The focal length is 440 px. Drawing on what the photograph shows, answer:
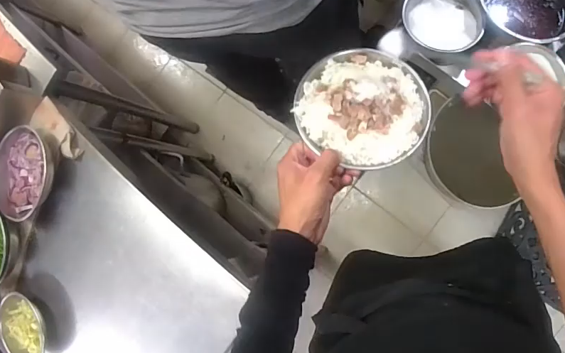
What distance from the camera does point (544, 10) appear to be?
0.575 m

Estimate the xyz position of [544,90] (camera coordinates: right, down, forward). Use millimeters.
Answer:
(243, -93, 361)

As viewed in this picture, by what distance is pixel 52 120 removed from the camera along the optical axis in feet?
2.522

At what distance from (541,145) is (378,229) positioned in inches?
45.18

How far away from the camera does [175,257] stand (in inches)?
27.51

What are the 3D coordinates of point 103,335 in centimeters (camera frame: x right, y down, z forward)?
(-35.2, 27.8, 74.2)

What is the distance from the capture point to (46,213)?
0.790 meters

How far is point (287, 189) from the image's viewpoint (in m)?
0.502

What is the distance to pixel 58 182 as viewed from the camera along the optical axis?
780mm

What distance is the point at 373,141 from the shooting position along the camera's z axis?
528mm

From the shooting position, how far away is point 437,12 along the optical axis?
0.615 metres

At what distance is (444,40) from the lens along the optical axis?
604 mm

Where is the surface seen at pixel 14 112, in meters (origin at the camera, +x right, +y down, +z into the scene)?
(-0.563, -0.159, 0.783)
